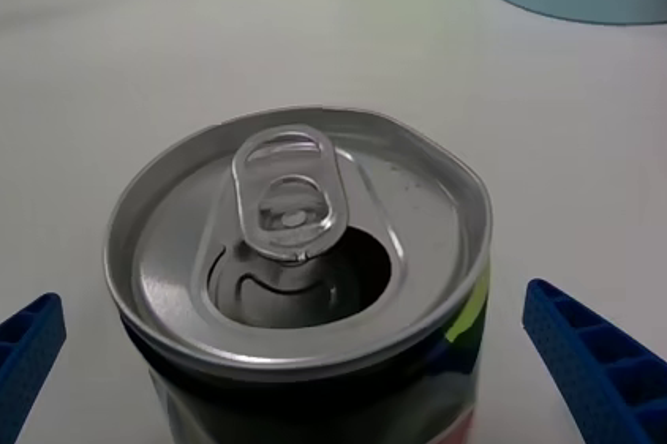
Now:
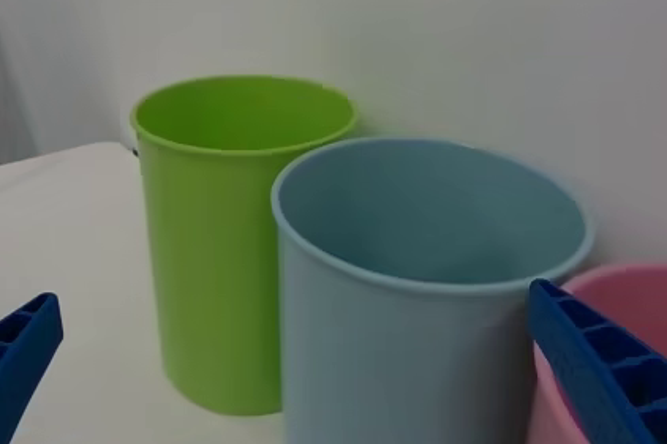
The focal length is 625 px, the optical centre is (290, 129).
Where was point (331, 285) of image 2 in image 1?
out of view
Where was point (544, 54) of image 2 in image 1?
out of view
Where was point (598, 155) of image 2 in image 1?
out of view
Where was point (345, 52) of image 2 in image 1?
out of view
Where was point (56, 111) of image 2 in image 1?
out of view
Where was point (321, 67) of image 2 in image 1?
out of view
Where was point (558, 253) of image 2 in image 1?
out of view
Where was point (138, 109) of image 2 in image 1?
out of view
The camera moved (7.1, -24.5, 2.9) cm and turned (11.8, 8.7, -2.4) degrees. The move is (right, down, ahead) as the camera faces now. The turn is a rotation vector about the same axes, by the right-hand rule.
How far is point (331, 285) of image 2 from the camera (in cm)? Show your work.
Match in image 1: out of view, so can't triangulate
Estimated depth: about 28.0 cm
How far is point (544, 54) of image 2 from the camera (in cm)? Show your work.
Match in image 1: out of view, so can't triangulate
Estimated depth: about 36.5 cm
